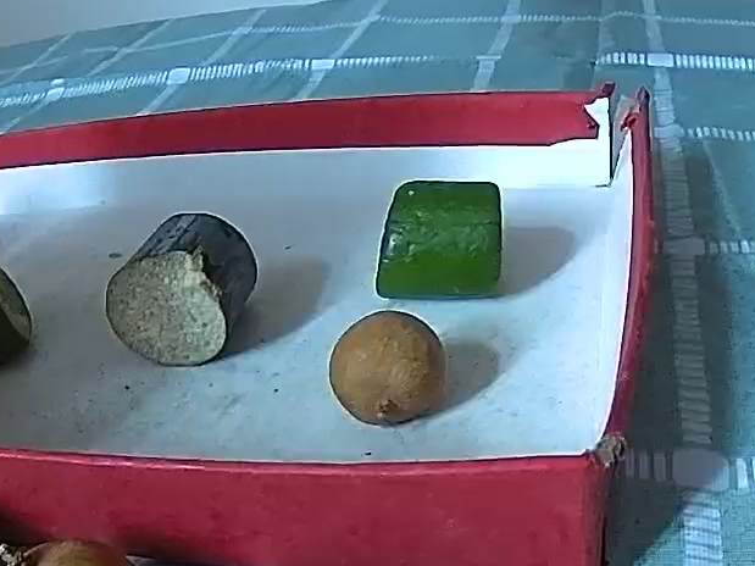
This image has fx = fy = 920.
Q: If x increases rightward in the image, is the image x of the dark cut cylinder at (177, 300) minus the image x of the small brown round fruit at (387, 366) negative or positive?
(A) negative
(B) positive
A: A
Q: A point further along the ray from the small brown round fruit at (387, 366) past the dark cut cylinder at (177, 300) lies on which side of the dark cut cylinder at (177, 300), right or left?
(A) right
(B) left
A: B
